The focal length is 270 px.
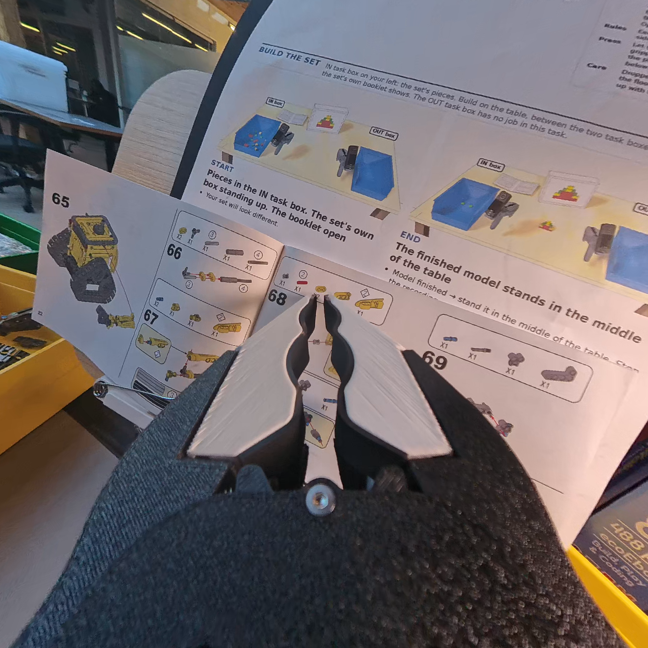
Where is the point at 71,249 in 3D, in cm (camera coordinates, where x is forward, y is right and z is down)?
(19.4, -18.1, -5.3)

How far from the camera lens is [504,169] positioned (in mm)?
139

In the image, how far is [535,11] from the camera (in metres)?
0.144

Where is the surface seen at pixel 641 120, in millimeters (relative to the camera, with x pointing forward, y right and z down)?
(128, 149, -95)

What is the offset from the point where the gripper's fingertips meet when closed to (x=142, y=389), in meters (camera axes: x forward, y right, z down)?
(0.019, -0.114, 0.056)

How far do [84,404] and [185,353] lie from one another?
0.294 metres

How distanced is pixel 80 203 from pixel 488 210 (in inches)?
10.17

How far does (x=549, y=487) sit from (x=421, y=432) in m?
0.114

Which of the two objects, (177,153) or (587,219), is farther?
(177,153)

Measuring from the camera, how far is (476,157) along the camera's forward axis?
0.142 metres

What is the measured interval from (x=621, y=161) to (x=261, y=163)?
18.6 cm

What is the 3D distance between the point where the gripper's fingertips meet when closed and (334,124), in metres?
0.104

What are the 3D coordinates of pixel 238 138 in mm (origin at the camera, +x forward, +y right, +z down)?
(174, -55, -119)

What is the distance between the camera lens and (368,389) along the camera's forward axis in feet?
0.263

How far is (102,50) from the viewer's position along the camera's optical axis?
433.6 cm

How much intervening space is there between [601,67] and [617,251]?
0.093 meters

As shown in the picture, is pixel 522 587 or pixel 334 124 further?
pixel 334 124

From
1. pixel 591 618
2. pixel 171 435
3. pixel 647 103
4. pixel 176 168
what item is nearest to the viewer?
pixel 591 618

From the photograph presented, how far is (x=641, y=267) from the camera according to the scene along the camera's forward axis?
124 millimetres

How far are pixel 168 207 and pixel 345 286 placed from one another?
12.1 cm

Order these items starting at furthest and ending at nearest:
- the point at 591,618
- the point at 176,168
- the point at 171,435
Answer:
the point at 176,168
the point at 171,435
the point at 591,618

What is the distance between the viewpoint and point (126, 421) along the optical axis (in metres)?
0.337

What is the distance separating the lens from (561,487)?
12.7cm

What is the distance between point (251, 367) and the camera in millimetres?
88

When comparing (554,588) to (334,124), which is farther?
(334,124)

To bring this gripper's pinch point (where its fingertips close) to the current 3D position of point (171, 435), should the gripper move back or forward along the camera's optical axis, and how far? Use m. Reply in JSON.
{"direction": "back", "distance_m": 0.086}

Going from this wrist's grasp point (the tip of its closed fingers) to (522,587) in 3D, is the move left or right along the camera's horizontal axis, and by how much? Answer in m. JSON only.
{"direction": "right", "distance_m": 0.030}
